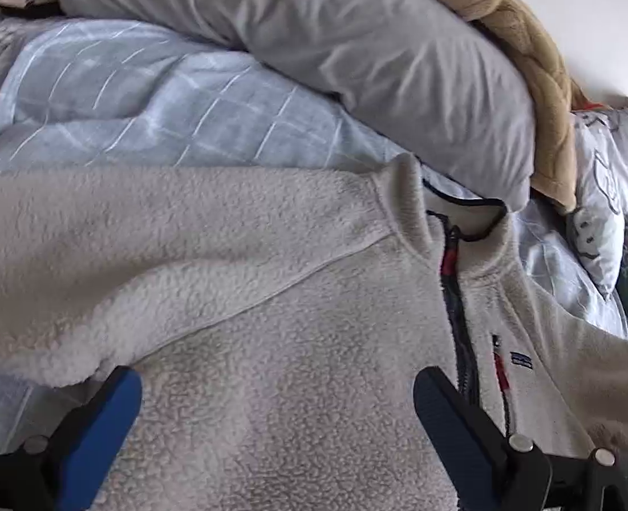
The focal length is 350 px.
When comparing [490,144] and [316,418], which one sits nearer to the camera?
[316,418]

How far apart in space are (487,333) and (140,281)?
300 millimetres

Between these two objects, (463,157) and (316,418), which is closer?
(316,418)

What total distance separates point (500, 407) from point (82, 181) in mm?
393

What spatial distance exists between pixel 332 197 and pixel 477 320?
0.592 feet

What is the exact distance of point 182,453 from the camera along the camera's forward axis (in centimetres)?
14.5

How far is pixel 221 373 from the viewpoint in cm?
18.2

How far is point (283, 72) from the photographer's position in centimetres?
41.8

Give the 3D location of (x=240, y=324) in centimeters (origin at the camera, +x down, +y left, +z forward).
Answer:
(4.1, 4.4, 20.8)

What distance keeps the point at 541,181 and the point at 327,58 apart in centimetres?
35.5

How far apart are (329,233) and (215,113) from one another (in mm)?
171

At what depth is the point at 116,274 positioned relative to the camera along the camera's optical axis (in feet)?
0.638

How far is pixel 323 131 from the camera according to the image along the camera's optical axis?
1.217 feet

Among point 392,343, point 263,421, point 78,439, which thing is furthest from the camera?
point 392,343

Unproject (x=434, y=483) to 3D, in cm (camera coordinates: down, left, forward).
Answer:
(14.6, -8.4, 18.6)

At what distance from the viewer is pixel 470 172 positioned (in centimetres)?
42.6

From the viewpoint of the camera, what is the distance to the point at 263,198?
0.289 metres

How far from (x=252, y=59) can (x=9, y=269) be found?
38.1 centimetres

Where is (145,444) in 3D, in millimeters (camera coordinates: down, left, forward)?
(91, 80, 139)

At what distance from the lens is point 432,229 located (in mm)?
335

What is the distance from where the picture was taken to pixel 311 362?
211 millimetres

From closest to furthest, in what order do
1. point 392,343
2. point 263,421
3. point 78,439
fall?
point 78,439, point 263,421, point 392,343

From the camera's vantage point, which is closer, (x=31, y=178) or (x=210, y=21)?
(x=31, y=178)
